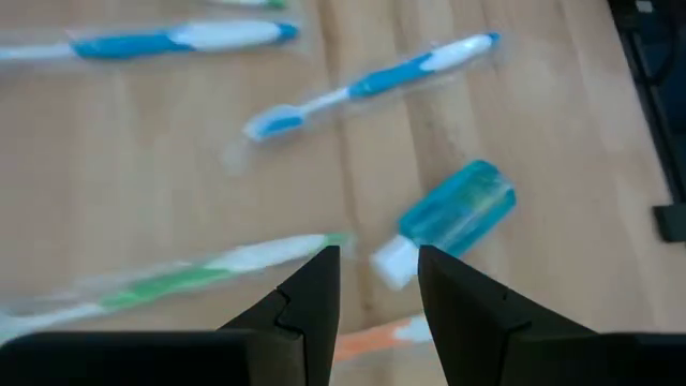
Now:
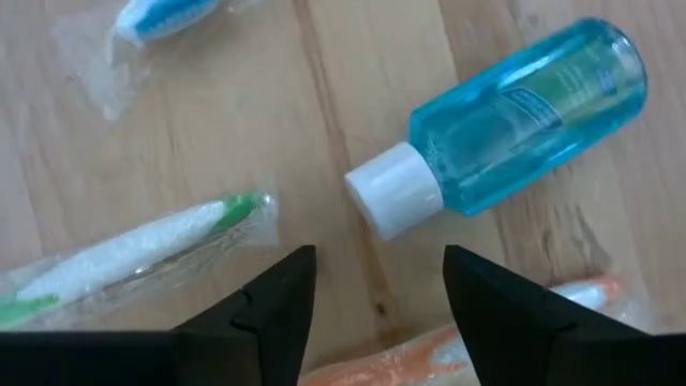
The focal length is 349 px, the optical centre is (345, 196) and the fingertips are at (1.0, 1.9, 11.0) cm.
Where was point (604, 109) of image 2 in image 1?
[493, 209]
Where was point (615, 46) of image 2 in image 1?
[497, 177]
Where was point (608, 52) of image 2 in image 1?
[494, 180]
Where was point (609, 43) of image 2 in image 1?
[494, 174]
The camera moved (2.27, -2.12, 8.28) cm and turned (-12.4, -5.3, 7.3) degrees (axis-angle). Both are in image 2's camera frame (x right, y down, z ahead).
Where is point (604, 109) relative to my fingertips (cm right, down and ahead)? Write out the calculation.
Same point in image 1: (493, 209)
Lens distortion: small
With the camera's turn undone = (493, 209) rotated by (12.4, 5.3, -7.3) degrees = (532, 109)
Parallax in x = 532 − 604 = -72 px
Pixels from centre = 532 − 345 = 187 px
Depth = (focal length × move right − pixels from centre × move ahead) ÷ parallax = (349 × 2.27 − 187 × 8.28) ÷ (-72) = (792.23 − 1548.36) ÷ (-72) = -756.13 ÷ (-72) = 10.5 cm
Right of the camera = (x − centre x) × depth ÷ focal length = (604 − 345) × 10.5 ÷ 349 = 7.8 cm
Down from the camera = (y − centre y) × depth ÷ focal length = (109 − 196) × 10.5 ÷ 349 = -2.6 cm
Offset = (right, down, depth) − fingertips = (7.8, -2.6, 10.5) − (1.0, 1.9, 11.0) = (6.8, -4.5, -0.5) cm
If I closed now, would that point be between the fingertips? no
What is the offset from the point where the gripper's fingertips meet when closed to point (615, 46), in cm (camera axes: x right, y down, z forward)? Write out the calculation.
Same point in image 1: (497, 177)
Lens distortion: small
With the camera's turn undone = (497, 177) rotated by (12.4, 5.3, -7.3) degrees = (536, 73)
Parallax in x = 536 − 615 = -79 px
Pixels from centre = 536 − 345 = 191 px
Depth = (focal length × move right − pixels from centre × move ahead) ÷ parallax = (349 × 2.27 − 191 × 8.28) ÷ (-79) = (792.23 − 1581.48) ÷ (-79) = -789.25 ÷ (-79) = 10.0 cm
Right of the camera = (x − centre x) × depth ÷ focal length = (615 − 345) × 10.0 ÷ 349 = 7.7 cm
Down from the camera = (y − centre y) × depth ÷ focal length = (46 − 196) × 10.0 ÷ 349 = -4.3 cm
Offset = (right, down, depth) − fingertips = (7.7, -4.3, 10.0) − (1.0, 1.9, 11.0) = (6.7, -6.2, -1.0) cm
If I closed now, would that point be between the fingertips? no
